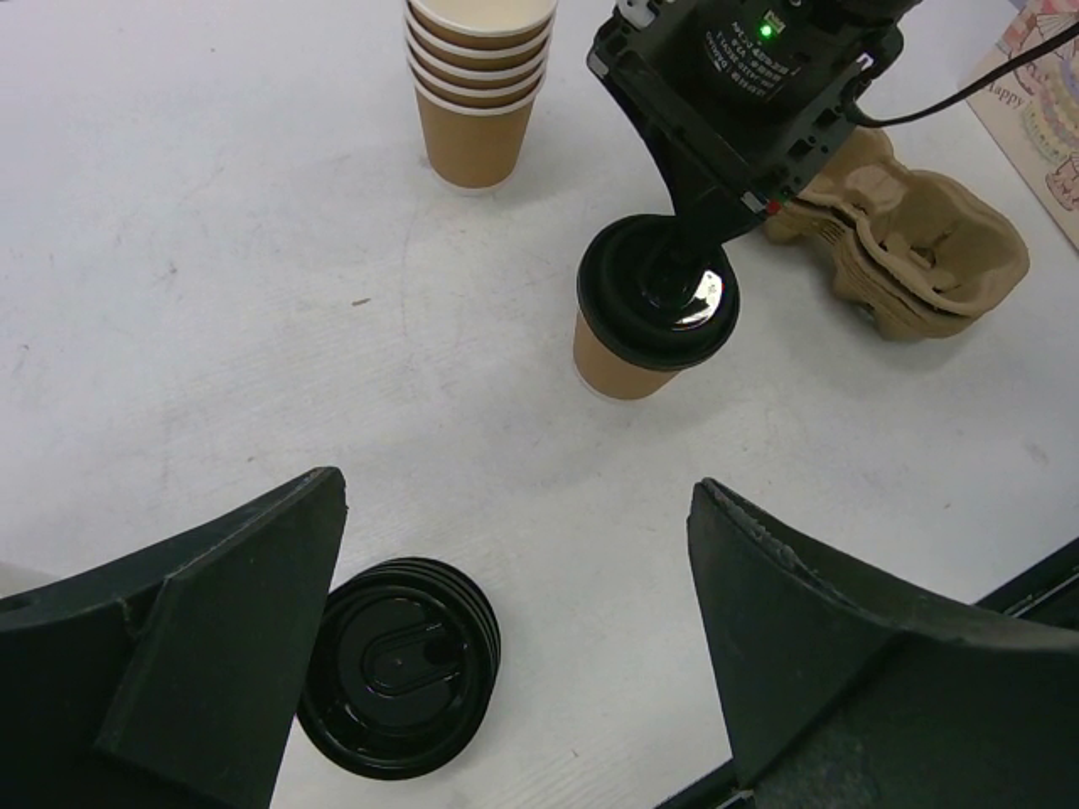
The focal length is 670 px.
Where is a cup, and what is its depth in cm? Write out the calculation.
Position in the image: (474, 26)
Endpoints: (420, 25), (547, 25)
Size in pixels = 547 - 420 = 127 px
True size ≈ 6.8 cm
Depth = focal length · true size / size in pixels = 670 · 6.8 / 127 = 35.9 cm
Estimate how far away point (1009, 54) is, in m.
0.542
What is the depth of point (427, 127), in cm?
43.1
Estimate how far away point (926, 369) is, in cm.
46.9
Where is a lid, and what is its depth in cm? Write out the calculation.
Position in the image: (402, 673)
Endpoints: (372, 778), (433, 561)
Size in pixels = √((433 - 372)² + (778 - 561)²) = 225 px
True size ≈ 9.4 cm
Depth = focal length · true size / size in pixels = 670 · 9.4 / 225 = 28.0 cm
